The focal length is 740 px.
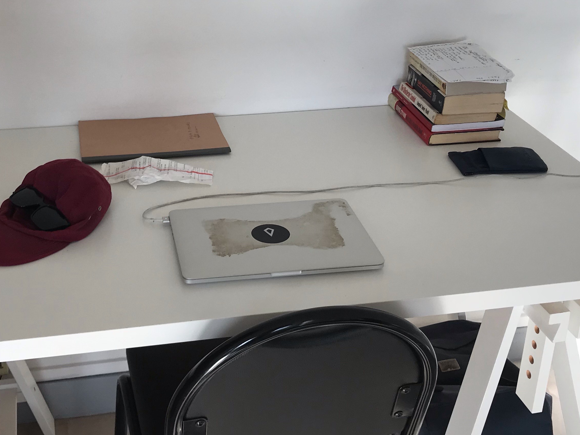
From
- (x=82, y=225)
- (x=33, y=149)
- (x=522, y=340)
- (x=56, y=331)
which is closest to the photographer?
(x=56, y=331)

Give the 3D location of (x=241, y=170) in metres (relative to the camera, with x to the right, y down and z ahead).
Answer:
(-0.10, -0.10, 1.50)

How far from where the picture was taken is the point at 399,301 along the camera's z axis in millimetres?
1148

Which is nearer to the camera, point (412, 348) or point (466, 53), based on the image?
point (412, 348)

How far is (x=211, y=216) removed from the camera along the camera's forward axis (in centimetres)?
131

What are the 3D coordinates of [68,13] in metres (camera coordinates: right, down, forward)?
(-0.48, -0.44, 1.54)

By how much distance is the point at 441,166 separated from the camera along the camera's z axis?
156cm

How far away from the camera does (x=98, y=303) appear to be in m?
1.09

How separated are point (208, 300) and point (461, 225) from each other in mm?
498

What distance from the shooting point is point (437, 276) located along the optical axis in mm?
1210

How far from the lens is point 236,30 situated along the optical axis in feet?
5.43

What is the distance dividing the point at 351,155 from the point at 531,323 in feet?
1.56

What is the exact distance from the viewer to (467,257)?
4.16ft

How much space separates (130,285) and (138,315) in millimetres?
77

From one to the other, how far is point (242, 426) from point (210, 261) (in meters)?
0.25

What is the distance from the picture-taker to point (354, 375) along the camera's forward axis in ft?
3.63

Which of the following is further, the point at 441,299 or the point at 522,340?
the point at 522,340

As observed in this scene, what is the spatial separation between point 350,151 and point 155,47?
1.61 feet

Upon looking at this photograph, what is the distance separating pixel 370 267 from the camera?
1207 millimetres

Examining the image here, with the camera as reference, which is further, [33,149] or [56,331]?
[33,149]

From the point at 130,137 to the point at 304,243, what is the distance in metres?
0.55

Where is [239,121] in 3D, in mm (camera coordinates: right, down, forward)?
(-119, -225, 1726)

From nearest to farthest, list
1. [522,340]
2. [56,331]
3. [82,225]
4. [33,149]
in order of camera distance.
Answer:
[56,331] → [82,225] → [33,149] → [522,340]
